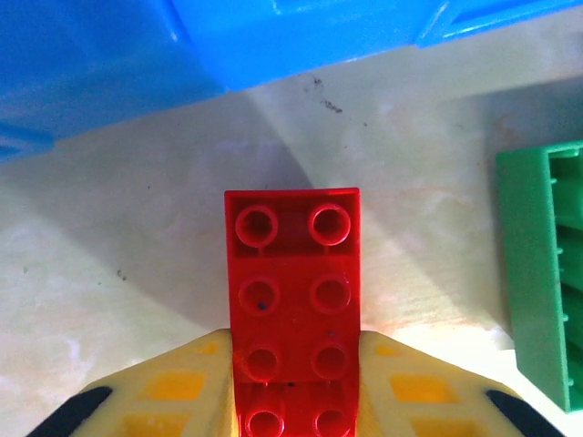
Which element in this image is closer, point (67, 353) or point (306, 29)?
point (306, 29)

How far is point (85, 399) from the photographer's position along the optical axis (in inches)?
2.34

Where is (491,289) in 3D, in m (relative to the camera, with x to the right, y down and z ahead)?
(0.059, 0.021, 0.105)

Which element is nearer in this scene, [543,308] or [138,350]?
[543,308]

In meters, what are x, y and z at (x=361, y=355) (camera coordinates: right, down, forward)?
(0.015, 0.030, 0.077)

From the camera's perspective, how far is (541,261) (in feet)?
0.28

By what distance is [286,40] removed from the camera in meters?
0.06

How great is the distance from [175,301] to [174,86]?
66 millimetres

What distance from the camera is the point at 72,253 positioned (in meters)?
0.11

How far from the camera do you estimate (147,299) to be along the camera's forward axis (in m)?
0.11

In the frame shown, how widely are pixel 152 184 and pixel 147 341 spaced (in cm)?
4.8

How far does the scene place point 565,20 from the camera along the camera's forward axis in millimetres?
97

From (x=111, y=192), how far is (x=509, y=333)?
126 mm

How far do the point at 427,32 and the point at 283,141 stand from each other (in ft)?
0.15

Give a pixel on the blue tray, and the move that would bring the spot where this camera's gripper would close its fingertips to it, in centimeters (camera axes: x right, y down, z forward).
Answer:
(109, 55), offset (-2.5, -5.1, -4.9)

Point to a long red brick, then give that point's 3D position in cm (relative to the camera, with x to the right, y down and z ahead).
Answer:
(291, 273), at (0.0, 1.3, 8.3)

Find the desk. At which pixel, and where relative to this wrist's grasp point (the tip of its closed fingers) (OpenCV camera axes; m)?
(118, 273), offset (-0.053, -0.013, 0.011)

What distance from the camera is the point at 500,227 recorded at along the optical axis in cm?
10.3

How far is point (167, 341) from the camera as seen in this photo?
0.11 m
